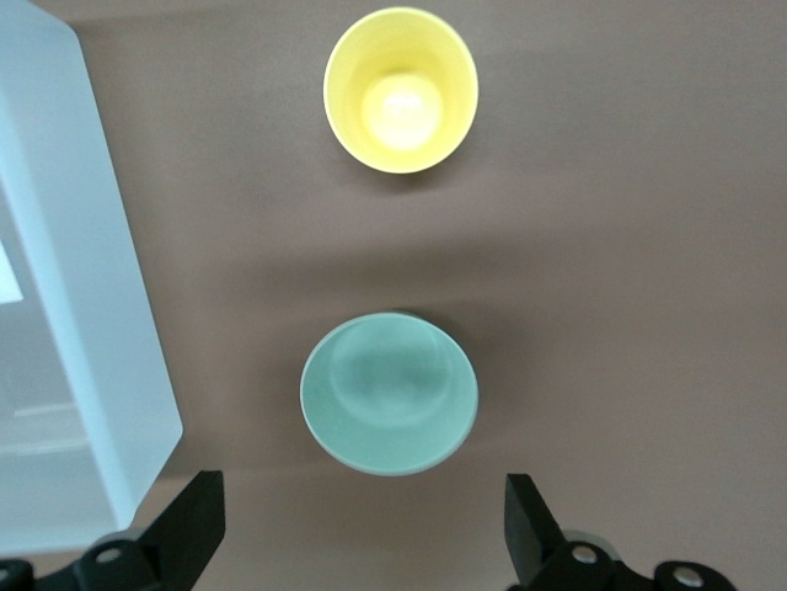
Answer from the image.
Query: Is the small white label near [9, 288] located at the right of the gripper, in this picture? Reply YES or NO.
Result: NO
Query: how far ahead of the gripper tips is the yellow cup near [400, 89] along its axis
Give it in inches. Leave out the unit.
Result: 6.3
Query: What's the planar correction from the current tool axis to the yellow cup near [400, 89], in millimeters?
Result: right 12 / up 186
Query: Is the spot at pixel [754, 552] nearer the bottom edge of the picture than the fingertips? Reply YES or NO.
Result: YES
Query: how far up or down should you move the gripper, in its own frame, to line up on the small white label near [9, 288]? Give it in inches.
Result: up 2.2
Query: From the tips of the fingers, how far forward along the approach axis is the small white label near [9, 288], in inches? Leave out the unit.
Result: 7.5
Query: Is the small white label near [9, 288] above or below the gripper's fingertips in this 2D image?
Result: above
